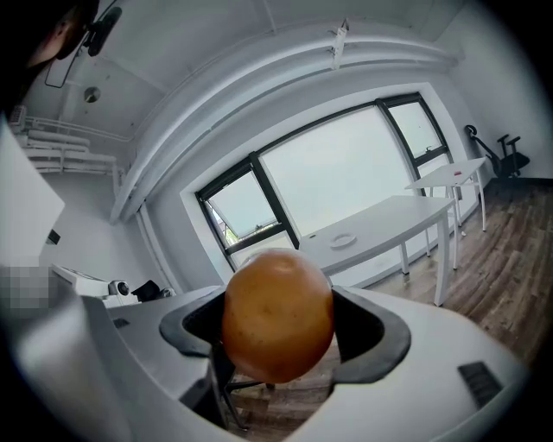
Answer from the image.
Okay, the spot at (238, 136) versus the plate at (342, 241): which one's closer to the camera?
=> the plate at (342, 241)
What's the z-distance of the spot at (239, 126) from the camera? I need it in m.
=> 1.061 m
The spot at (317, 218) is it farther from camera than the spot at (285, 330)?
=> yes
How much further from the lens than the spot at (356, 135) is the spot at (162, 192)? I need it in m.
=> 0.204 m
